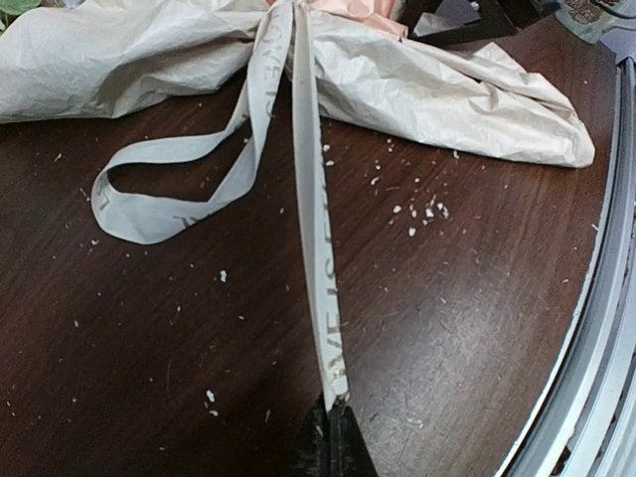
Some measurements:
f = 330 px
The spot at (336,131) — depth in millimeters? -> 173 mm
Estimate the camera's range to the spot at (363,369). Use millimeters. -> 130 mm
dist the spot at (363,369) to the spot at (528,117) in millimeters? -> 177 mm
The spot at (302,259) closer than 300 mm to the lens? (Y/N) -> Y
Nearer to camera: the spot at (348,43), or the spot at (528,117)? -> the spot at (348,43)
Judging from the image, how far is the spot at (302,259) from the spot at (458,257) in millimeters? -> 75 mm
